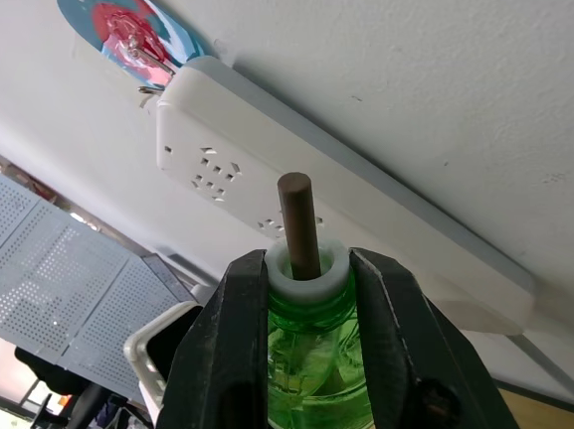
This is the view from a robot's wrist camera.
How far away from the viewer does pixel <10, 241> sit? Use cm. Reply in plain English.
In this image, the depth of pixel <10, 241> is roughly 118.6cm.
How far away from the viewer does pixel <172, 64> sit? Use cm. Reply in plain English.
In this image, the depth of pixel <172, 64> is roughly 16.5cm.
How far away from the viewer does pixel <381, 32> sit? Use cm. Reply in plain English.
In this image, the depth of pixel <381, 32> is roughly 10.3cm.
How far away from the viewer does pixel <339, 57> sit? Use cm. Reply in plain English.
In this image, the depth of pixel <339, 57> is roughly 11.8cm.
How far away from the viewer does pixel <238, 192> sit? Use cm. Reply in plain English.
In this image, the depth of pixel <238, 192> is roughly 17.4cm.
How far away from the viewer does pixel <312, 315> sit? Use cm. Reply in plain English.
In this image, the depth of pixel <312, 315> is roughly 9.4cm.
